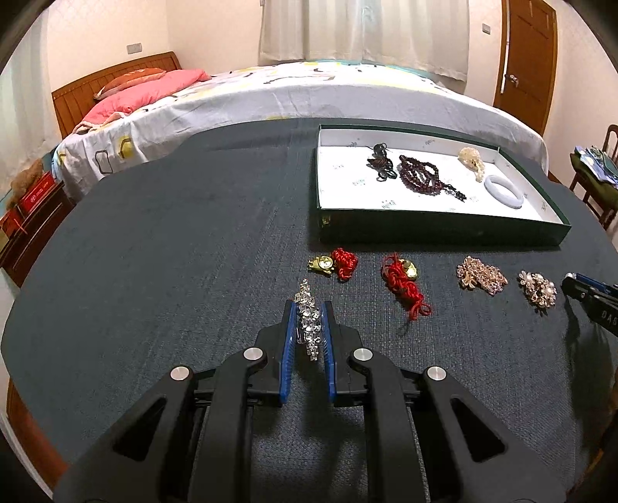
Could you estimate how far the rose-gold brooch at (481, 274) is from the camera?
approximately 16.3 centimetres
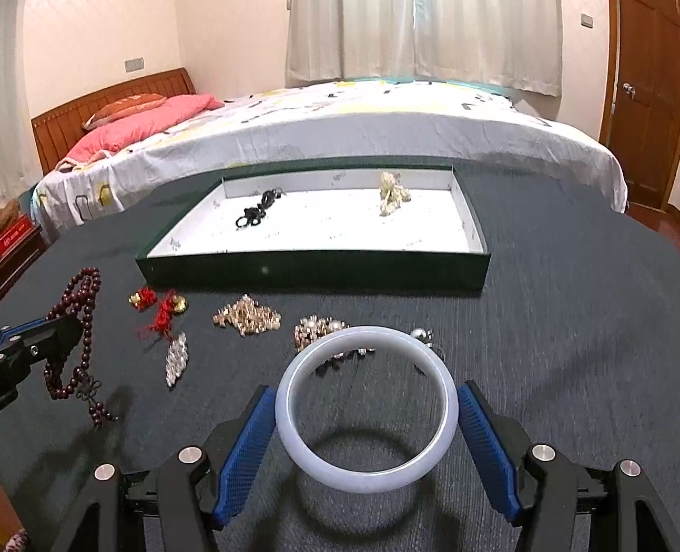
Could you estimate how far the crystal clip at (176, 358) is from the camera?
approximately 21.0 centimetres
